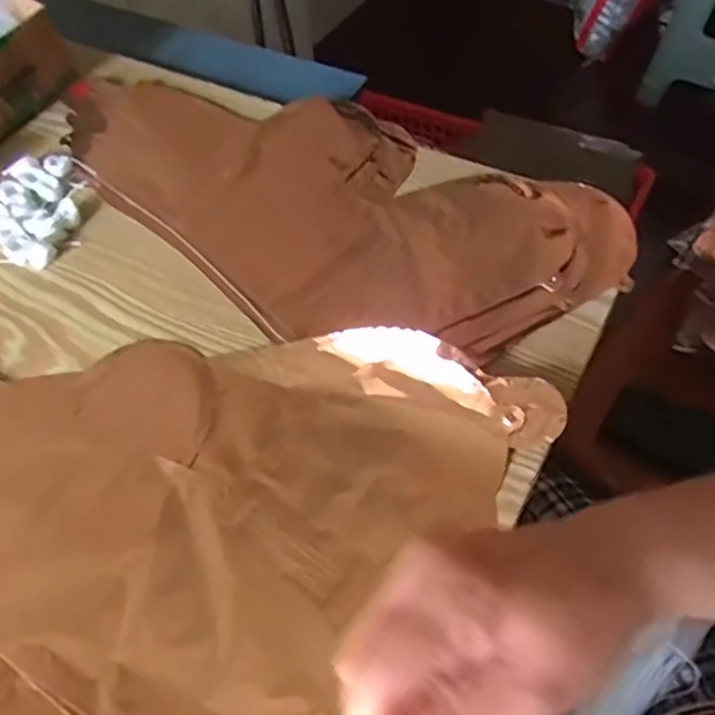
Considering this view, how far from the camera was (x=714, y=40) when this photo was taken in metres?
1.782

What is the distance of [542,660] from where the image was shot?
8.16 inches

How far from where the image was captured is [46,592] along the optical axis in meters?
0.365

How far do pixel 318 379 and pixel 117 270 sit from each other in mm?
190

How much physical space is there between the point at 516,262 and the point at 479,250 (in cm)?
2.8

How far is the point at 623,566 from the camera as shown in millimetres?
235

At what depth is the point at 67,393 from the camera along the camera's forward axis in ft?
1.415

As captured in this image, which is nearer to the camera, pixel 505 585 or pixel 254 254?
pixel 505 585

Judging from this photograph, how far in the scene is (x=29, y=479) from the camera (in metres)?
0.404

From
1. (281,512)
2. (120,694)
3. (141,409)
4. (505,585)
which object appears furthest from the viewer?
(141,409)

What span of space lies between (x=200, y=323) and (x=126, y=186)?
0.163 m

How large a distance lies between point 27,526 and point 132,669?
0.362ft

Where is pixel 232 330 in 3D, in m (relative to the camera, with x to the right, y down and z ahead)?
(-0.085, -0.018, 0.456)

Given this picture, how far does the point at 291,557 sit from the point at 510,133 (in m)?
0.760

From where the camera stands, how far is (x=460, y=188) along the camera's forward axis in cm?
52.3

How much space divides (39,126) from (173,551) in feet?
1.420

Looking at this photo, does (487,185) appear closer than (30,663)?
No

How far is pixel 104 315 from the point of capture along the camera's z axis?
472mm

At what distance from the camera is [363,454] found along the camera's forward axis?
1.279 ft

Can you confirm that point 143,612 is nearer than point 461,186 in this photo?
Yes

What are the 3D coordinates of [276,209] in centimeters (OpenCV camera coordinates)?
(-6.4, -11.7, 52.8)

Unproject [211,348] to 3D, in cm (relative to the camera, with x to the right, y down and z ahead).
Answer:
(-9.8, -0.6, 44.7)

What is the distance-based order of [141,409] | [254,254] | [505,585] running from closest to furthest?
[505,585] < [141,409] < [254,254]
